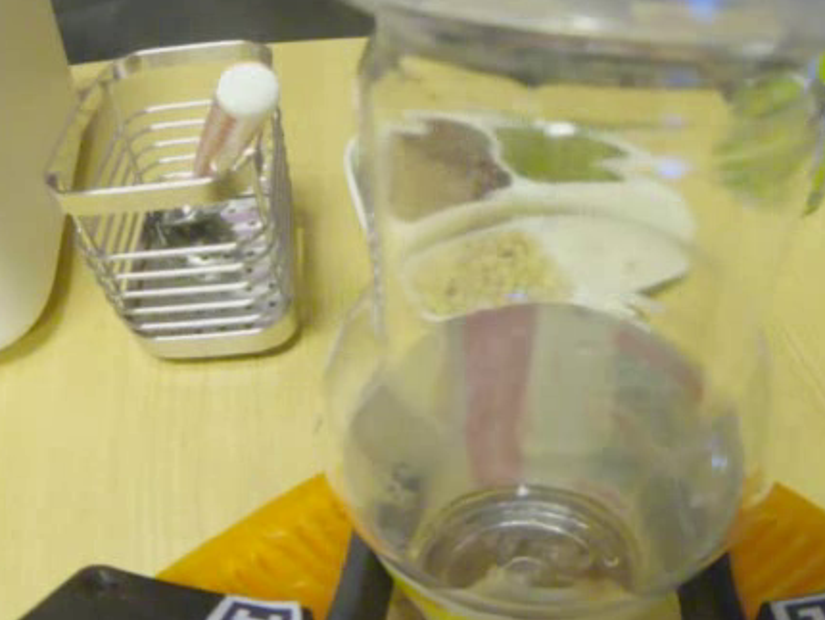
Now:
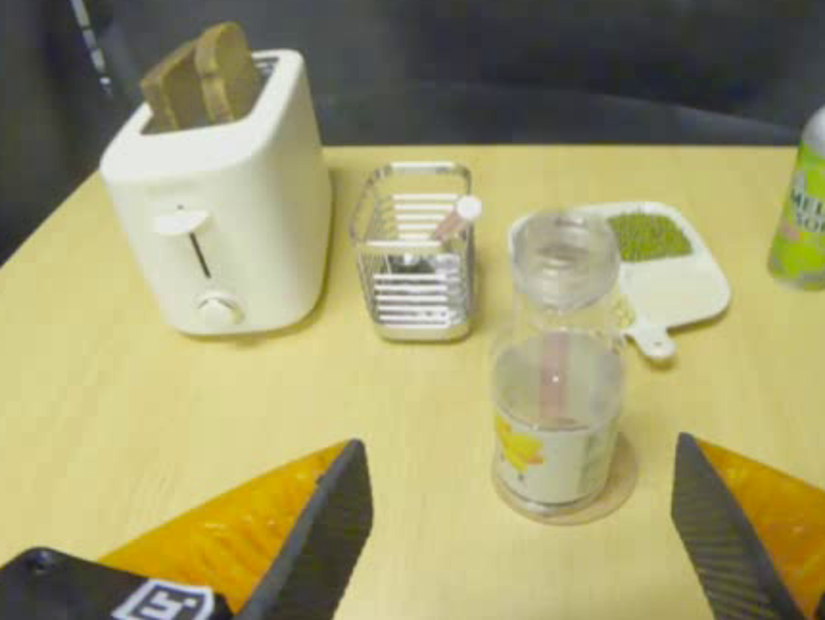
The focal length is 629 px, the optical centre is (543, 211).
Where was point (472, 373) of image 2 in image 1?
[311, 403]
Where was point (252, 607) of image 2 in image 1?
on the gripper
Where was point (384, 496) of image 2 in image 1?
out of view
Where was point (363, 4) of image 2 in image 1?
out of view
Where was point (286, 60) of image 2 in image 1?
out of view
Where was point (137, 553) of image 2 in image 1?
on the gripper
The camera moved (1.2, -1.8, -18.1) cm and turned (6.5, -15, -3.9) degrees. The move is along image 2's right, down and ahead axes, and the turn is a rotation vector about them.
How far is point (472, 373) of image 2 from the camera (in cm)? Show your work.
Match in image 1: (311, 403)
Lens distortion: too large to triangulate
Estimated depth ≈ 39.6 cm
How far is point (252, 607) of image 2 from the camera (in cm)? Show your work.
Match in image 1: it moves with the camera, so can't triangulate
Estimated depth ≈ 7.0 cm
